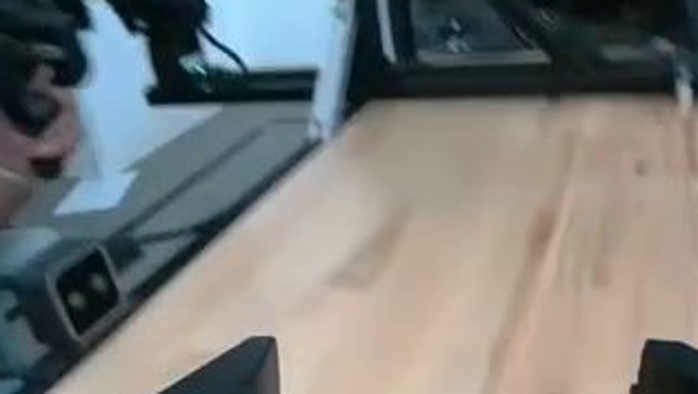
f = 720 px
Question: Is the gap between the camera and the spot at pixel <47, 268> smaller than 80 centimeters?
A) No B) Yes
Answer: B) Yes

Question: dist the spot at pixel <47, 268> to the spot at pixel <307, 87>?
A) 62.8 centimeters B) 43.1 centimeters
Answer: B) 43.1 centimeters

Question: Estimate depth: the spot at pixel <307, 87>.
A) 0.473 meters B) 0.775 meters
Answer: B) 0.775 meters

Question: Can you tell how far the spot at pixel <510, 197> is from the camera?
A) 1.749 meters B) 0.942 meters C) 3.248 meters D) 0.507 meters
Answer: D) 0.507 meters

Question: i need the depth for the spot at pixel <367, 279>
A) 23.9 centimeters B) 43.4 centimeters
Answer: B) 43.4 centimeters

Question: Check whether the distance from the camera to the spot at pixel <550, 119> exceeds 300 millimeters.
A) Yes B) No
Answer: A) Yes

